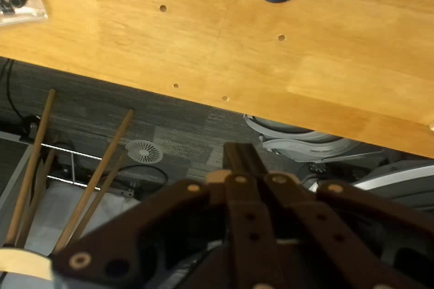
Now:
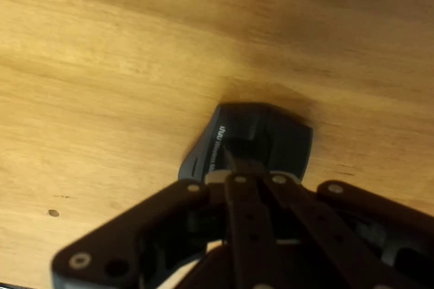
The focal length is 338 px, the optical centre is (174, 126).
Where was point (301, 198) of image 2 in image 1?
on the gripper
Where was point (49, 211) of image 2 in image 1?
[160, 7]
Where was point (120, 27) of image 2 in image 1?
out of view
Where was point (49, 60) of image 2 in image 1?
out of view
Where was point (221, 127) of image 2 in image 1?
out of view
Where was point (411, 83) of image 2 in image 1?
out of view
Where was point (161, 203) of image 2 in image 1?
on the gripper
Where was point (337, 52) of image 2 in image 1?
out of view
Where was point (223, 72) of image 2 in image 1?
out of view
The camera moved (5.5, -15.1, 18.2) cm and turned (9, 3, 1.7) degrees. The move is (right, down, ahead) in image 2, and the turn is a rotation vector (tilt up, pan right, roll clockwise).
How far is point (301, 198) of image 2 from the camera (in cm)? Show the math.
Match in image 1: it moves with the camera, so can't triangulate
Depth ≈ 11.3 cm
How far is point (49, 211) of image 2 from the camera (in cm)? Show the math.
Match in image 1: (160, 7)
Lens distortion: small
Without the rotation = (160, 7) rotated by (-9, -3, -1.7) degrees = (140, 64)
Shift in y = 64 − 211 = -147 px
Pixels from centre = 64 − 126 = -62 px
Depth = (focal length × move down − pixels from centre × move ahead) / shift = (338 × (-15.1) − (-62) × 18.2) / (-147) = (-5103.8 − (-1128.4)) / (-147) = -3975.4 / (-147) = 27.0 cm
